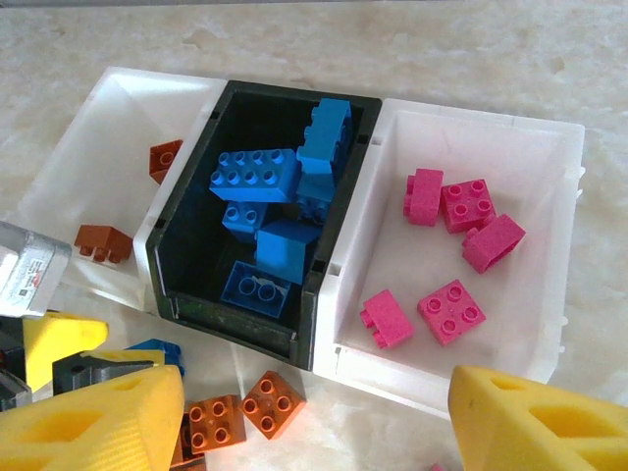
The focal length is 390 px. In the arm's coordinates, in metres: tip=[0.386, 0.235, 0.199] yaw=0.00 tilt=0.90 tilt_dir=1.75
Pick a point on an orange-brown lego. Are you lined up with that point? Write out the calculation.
Orange-brown lego: pixel (271, 406)
Going straight down, the gripper lands at: (375, 405)
Error right in the image ~ -0.066 m
Error up in the image ~ 0.000 m
Image right, in the arm's axes = (cos(yaw), sin(yaw)) = (cos(0.00), sin(0.00)) = (1.000, 0.000)
Image up, in the arm's axes = (-sin(yaw), cos(yaw)) = (0.000, 1.000)
Move = error right * image right + error up * image up = -0.066 * (1.000, 0.000) + 0.000 * (0.000, 1.000) = (-0.066, 0.000) m
Goal = tip + move = (0.386, 0.235) + (-0.066, 0.000) = (0.320, 0.235) m
Distance to move = sqrt((-0.066)**2 + 0.000**2) = 0.066 m
Lined up (within 0.02 m)? 0.066 >= 0.02, so no
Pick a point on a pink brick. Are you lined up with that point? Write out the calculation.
Pink brick: pixel (465, 201)
Going straight down, the gripper lands at: (375, 405)
Error right in the image ~ 0.077 m
Error up in the image ~ 0.136 m
Image right, in the arm's axes = (cos(yaw), sin(yaw)) = (cos(0.00), sin(0.00)) = (1.000, 0.000)
Image up, in the arm's axes = (-sin(yaw), cos(yaw)) = (0.000, 1.000)
Move = error right * image right + error up * image up = 0.077 * (1.000, 0.000) + 0.136 * (0.000, 1.000) = (0.077, 0.136) m
Goal = tip + move = (0.386, 0.235) + (0.077, 0.136) = (0.463, 0.371) m
Distance to move = sqrt(0.077**2 + 0.136**2) = 0.156 m
Lined up (within 0.02 m)? 0.156 >= 0.02, so no
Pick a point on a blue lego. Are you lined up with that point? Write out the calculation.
Blue lego: pixel (251, 176)
Going straight down, the gripper lands at: (375, 405)
Error right in the image ~ -0.068 m
Error up in the image ~ 0.143 m
Image right, in the arm's axes = (cos(yaw), sin(yaw)) = (cos(0.00), sin(0.00)) = (1.000, 0.000)
Image up, in the arm's axes = (-sin(yaw), cos(yaw)) = (0.000, 1.000)
Move = error right * image right + error up * image up = -0.068 * (1.000, 0.000) + 0.143 * (0.000, 1.000) = (-0.068, 0.143) m
Goal = tip + move = (0.386, 0.235) + (-0.068, 0.143) = (0.318, 0.378) m
Distance to move = sqrt((-0.068)**2 + 0.143**2) = 0.158 m
Lined up (within 0.02 m)? 0.158 >= 0.02, so no
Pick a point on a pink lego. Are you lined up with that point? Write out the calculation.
Pink lego: pixel (449, 311)
Going straight down, the gripper lands at: (375, 405)
Error right in the image ~ 0.055 m
Error up in the image ~ 0.056 m
Image right, in the arm's axes = (cos(yaw), sin(yaw)) = (cos(0.00), sin(0.00)) = (1.000, 0.000)
Image up, in the arm's axes = (-sin(yaw), cos(yaw)) = (0.000, 1.000)
Move = error right * image right + error up * image up = 0.055 * (1.000, 0.000) + 0.056 * (0.000, 1.000) = (0.055, 0.056) m
Goal = tip + move = (0.386, 0.235) + (0.055, 0.056) = (0.441, 0.291) m
Distance to move = sqrt(0.055**2 + 0.056**2) = 0.078 m
Lined up (within 0.02 m)? 0.078 >= 0.02, so no
